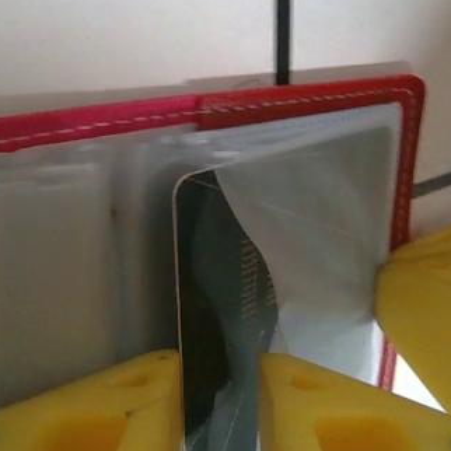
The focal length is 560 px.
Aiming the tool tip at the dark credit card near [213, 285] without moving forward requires 0.1 inches left and 0.6 inches up.
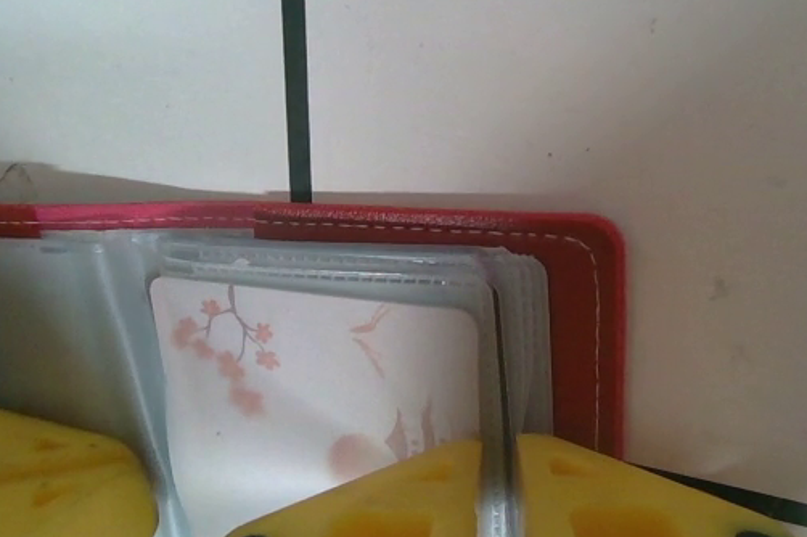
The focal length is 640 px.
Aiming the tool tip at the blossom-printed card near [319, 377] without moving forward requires 1.1 inches left and 0.3 inches up.
